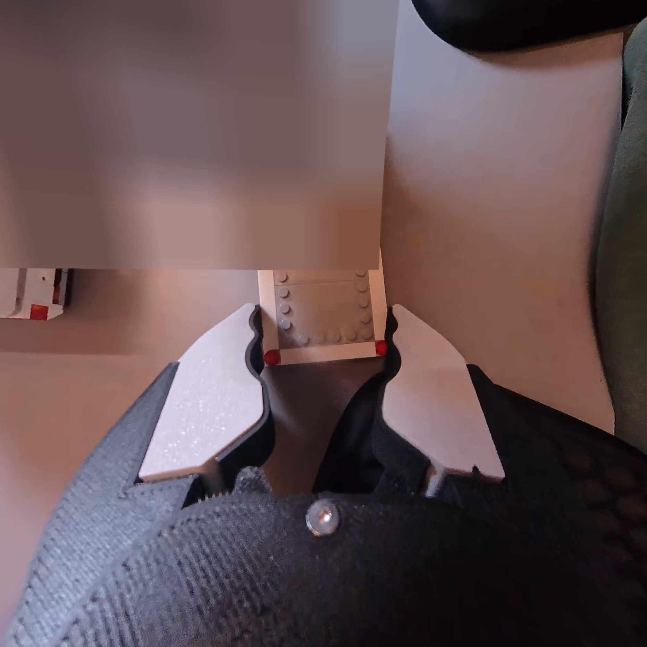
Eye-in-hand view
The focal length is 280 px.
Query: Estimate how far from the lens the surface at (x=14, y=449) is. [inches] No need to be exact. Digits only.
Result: 5
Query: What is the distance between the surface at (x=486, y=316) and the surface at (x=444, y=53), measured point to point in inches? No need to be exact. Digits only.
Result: 6
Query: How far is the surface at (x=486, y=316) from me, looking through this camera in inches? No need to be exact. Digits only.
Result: 6
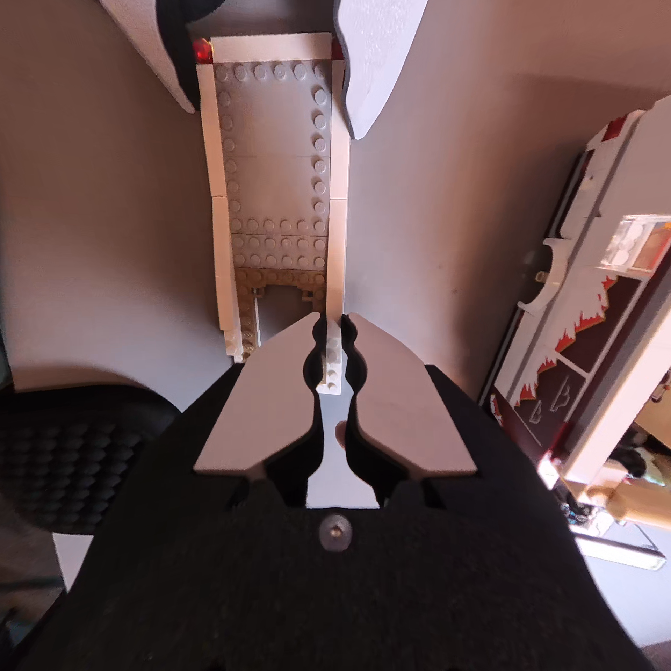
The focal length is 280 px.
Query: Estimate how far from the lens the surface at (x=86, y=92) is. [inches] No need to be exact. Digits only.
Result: 5
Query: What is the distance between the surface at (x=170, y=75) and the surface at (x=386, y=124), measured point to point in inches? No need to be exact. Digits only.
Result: 3
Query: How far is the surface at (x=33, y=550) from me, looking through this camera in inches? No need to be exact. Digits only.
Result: 70
